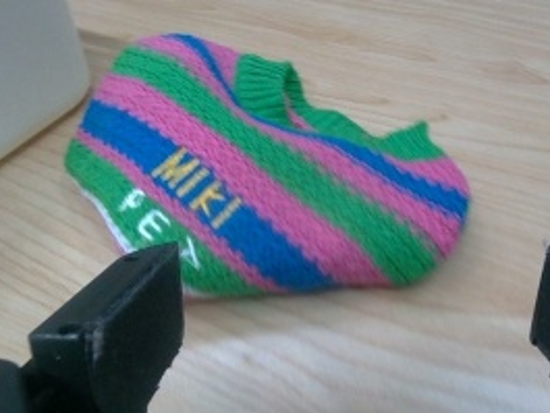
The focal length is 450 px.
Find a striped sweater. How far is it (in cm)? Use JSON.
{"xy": [275, 173], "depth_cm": 15.9}
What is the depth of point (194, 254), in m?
0.147
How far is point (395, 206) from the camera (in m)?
0.161
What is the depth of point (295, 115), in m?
0.215
